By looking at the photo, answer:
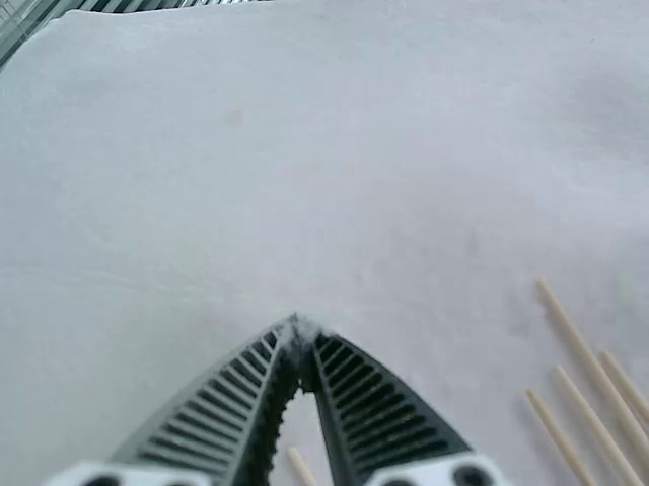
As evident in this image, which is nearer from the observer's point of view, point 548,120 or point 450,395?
point 450,395

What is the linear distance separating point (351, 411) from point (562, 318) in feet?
0.464

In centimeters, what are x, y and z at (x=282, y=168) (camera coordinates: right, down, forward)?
(-1.9, -4.0, 26.6)

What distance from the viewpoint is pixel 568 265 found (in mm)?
210

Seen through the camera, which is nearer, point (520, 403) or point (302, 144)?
point (520, 403)

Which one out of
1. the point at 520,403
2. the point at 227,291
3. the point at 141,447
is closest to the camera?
the point at 141,447

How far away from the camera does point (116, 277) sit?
252 millimetres

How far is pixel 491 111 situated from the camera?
0.257 m

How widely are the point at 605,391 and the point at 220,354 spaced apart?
16.4 centimetres

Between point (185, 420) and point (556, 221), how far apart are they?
0.195 meters

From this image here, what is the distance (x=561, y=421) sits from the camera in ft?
0.599

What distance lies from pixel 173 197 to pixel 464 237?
6.44 inches

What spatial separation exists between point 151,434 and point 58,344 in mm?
182

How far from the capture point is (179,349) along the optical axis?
226mm

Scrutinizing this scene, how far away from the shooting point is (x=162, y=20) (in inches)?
13.83

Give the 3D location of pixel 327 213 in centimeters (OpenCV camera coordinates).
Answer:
(0.7, -1.3, 24.7)

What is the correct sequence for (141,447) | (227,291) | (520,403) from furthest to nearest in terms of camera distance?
1. (227,291)
2. (520,403)
3. (141,447)

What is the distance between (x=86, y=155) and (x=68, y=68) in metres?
0.093

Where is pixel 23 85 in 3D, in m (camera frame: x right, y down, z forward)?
(-0.217, -0.114, 0.344)

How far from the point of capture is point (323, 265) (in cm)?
23.2

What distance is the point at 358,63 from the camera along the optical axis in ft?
0.965

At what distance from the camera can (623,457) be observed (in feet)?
0.563
